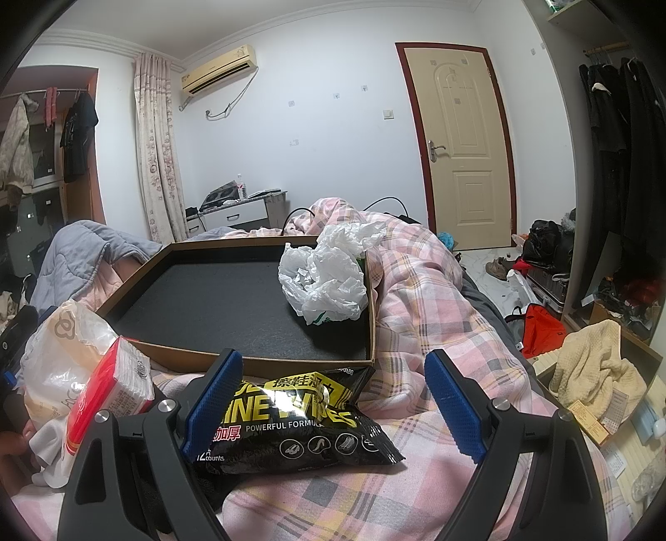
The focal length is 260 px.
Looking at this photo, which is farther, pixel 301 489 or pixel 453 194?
pixel 453 194

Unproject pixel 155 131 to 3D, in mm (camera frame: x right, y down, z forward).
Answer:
(-1329, -1175, 1341)

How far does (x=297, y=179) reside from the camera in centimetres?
192.6

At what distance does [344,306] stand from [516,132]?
2.21 meters

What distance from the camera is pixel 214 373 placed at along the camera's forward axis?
0.09m

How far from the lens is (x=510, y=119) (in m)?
1.35

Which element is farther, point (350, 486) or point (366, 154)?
point (366, 154)

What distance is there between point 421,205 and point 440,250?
1579 millimetres

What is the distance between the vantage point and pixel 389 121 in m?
1.64

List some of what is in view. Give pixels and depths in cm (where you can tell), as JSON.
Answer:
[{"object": "cream towel", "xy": [590, 371]}, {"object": "pink plaid blanket", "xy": [437, 300], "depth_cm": 28.6}, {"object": "shallow cardboard tray", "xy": [200, 304], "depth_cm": 24.5}, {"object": "grey quilt", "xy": [83, 258]}, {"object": "crumpled white plastic bag", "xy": [329, 274], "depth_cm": 20.1}]

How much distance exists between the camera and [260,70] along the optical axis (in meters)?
1.55

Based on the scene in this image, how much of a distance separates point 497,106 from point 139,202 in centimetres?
286.2

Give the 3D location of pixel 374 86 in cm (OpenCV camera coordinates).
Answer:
(33.8, -154.3, 152.7)

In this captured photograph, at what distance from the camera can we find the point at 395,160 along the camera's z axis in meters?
1.76

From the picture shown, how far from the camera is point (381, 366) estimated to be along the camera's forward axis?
0.616 feet

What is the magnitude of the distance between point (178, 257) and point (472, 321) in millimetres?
413

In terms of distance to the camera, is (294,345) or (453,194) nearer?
(294,345)

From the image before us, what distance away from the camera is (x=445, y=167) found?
170.0 centimetres
